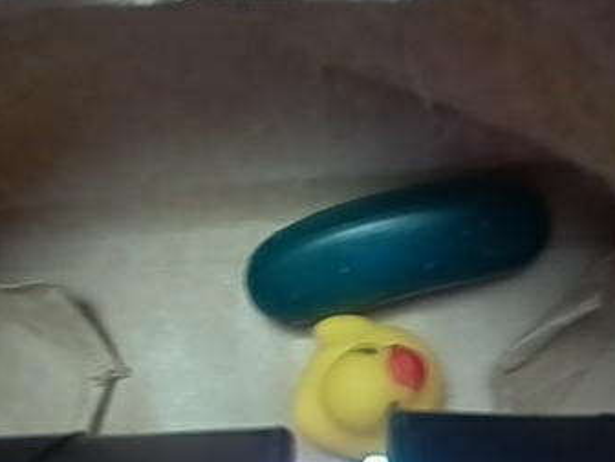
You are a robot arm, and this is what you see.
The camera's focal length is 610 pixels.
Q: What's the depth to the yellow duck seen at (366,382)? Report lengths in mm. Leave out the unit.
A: 134
